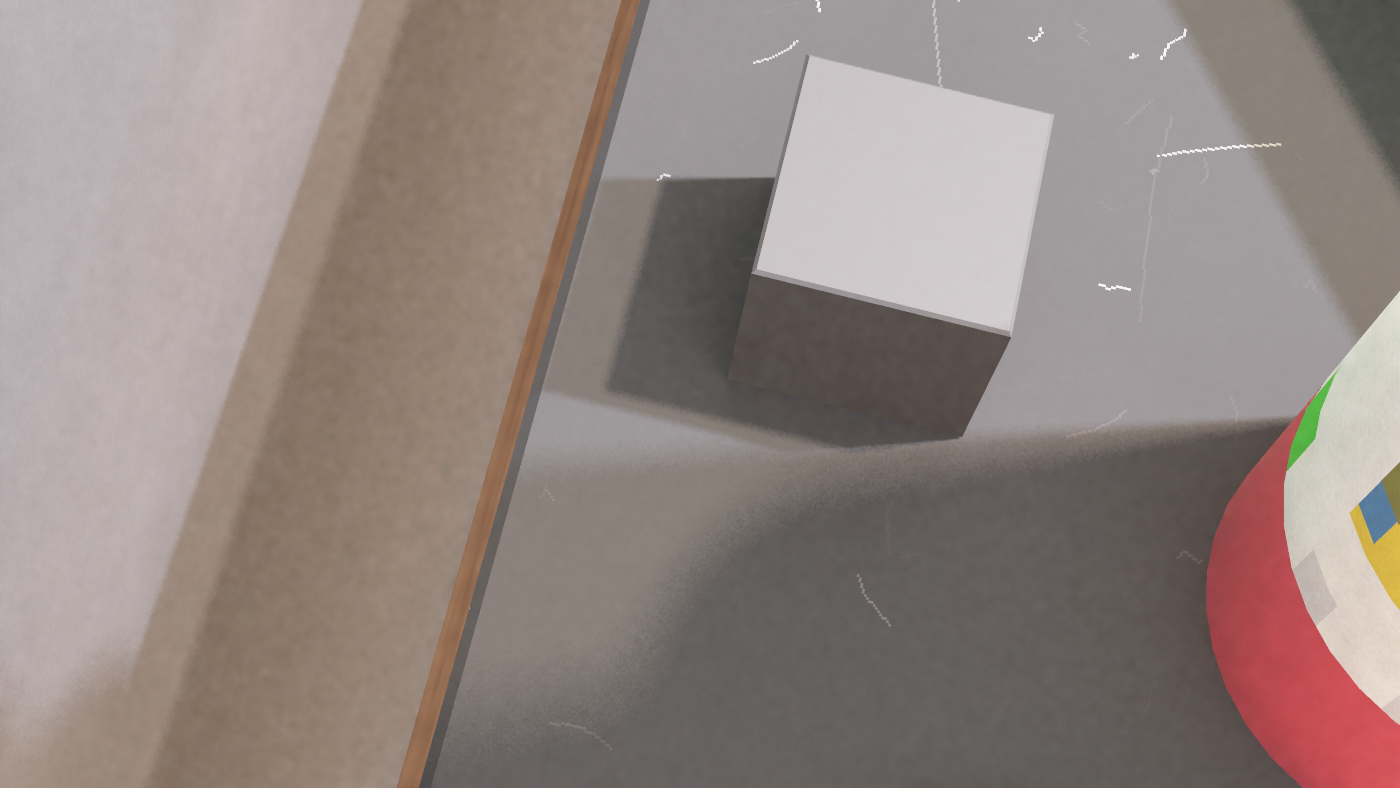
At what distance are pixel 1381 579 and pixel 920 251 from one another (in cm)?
8.6

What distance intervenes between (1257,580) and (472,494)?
69.0 cm

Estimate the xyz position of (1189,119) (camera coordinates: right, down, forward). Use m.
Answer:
(0.089, -0.050, 0.403)

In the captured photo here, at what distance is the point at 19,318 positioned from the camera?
1.068ft

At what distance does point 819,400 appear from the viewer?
1.225 feet

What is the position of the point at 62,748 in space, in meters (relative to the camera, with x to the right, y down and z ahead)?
(-0.117, 0.065, 0.406)

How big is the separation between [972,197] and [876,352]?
29 millimetres

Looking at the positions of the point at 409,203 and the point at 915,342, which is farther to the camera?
the point at 409,203

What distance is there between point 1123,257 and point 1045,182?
0.77 inches

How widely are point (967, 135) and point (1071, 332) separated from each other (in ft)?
0.16

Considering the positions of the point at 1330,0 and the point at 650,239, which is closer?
the point at 650,239

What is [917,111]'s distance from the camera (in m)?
0.35

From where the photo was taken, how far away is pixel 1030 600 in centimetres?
36.3

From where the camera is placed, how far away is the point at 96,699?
1.385 feet

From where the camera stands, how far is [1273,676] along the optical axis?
34.2 centimetres

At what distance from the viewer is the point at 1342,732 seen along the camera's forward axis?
0.33 metres

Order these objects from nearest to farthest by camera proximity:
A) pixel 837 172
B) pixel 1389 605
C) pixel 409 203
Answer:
pixel 1389 605, pixel 837 172, pixel 409 203

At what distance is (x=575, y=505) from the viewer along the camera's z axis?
36.3 centimetres

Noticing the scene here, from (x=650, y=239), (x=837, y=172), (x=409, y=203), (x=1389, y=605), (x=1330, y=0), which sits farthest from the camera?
(x=409, y=203)

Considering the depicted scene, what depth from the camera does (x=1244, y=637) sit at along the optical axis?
34.9 centimetres

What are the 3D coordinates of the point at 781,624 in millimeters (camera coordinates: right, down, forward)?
(13, 37, 358)

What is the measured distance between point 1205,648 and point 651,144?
0.422 ft

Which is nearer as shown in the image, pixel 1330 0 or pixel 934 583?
pixel 934 583
